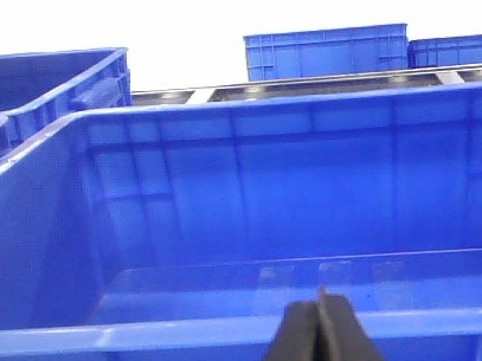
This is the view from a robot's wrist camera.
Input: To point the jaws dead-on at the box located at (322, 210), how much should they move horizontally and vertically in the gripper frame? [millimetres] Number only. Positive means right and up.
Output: [9, -141]
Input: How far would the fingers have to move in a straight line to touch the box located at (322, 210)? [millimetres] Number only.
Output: 420
